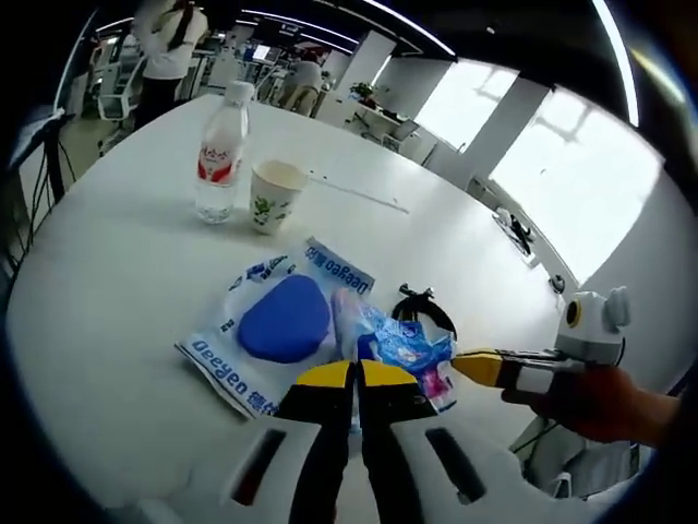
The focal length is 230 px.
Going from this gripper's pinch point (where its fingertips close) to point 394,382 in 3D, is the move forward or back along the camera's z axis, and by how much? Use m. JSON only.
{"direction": "back", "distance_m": 0.040}

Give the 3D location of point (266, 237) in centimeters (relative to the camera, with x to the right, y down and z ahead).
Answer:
(-11.8, -3.0, 28.7)

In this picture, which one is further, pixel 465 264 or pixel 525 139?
pixel 525 139

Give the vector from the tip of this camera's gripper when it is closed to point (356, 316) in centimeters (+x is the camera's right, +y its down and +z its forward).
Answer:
(0.2, -1.8, 0.6)

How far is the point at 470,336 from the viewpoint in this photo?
1.139 feet

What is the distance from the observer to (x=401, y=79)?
4.351 m

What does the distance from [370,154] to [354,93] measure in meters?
3.004

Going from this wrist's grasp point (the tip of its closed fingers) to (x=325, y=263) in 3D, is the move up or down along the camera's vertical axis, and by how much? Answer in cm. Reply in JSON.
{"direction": "up", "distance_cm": 4.6}

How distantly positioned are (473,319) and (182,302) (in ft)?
1.486

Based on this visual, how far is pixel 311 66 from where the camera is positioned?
1.717m

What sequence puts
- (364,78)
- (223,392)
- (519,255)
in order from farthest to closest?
(364,78)
(519,255)
(223,392)

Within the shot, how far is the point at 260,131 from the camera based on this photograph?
1.719 feet

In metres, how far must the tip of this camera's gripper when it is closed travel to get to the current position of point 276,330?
0.107

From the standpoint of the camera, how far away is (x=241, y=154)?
21.1 cm

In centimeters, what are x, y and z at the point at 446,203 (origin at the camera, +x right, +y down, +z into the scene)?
(35.3, -22.2, 83.4)

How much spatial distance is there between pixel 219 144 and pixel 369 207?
34.0 centimetres

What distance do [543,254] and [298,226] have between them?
95.06 inches

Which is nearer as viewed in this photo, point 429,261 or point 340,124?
point 429,261

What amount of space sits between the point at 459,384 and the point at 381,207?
389 millimetres

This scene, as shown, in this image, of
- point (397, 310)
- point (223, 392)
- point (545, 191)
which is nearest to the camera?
point (223, 392)

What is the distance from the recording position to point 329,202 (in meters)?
0.420

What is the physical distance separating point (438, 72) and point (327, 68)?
2.496 m

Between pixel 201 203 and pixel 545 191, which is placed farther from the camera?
pixel 545 191

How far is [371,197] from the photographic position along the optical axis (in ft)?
1.713

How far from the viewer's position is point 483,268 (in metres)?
0.585

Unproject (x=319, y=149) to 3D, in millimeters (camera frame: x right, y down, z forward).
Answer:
(-107, -318, 599)

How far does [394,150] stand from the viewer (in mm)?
2937
